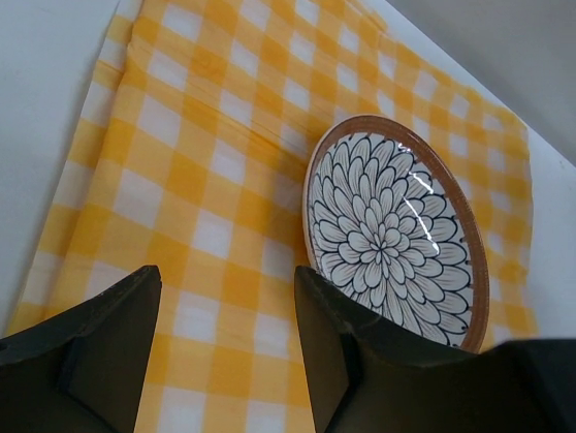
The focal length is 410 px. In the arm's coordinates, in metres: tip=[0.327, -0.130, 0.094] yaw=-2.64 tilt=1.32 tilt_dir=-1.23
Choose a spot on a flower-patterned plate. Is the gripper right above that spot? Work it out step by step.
Flower-patterned plate: pixel (393, 236)
Going straight down, the gripper lands at: (155, 310)
Gap right in the picture ≈ 0.199 m
Gap up in the picture ≈ 0.080 m
Picture right, in the arm's axes = (cos(yaw), sin(yaw)) = (cos(-2.64), sin(-2.64)) = (-0.877, -0.481)
Picture up, in the arm's axes = (-sin(yaw), cos(yaw)) = (0.481, -0.877)
Move = gap right * picture right + gap up * picture up = 0.199 * (-0.877, -0.481) + 0.080 * (0.481, -0.877) = (-0.136, -0.166) m
New position = tip + move = (0.327, -0.130) + (-0.136, -0.166) = (0.191, -0.296) m
Distance to move = sqrt((-0.136)^2 + (-0.166)^2) = 0.215 m
Lined up (within 0.02 m)? 0.215 >= 0.02, so no
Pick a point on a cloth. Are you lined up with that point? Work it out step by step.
Cloth: pixel (242, 65)
Going straight down, the gripper lands at: (155, 310)
Gap right in the picture ≈ 0.047 m
Gap up in the picture ≈ 0.182 m
Picture right, in the arm's axes = (cos(yaw), sin(yaw)) = (cos(-2.64), sin(-2.64)) = (-0.877, -0.481)
Picture up, in the arm's axes = (-sin(yaw), cos(yaw)) = (0.481, -0.877)
Move = gap right * picture right + gap up * picture up = 0.047 * (-0.877, -0.481) + 0.182 * (0.481, -0.877) = (0.046, -0.182) m
New position = tip + move = (0.327, -0.130) + (0.046, -0.182) = (0.373, -0.312) m
Distance to move = sqrt(0.046^2 + (-0.182)^2) = 0.188 m
Lined up (within 0.02 m)? 0.188 >= 0.02, so no
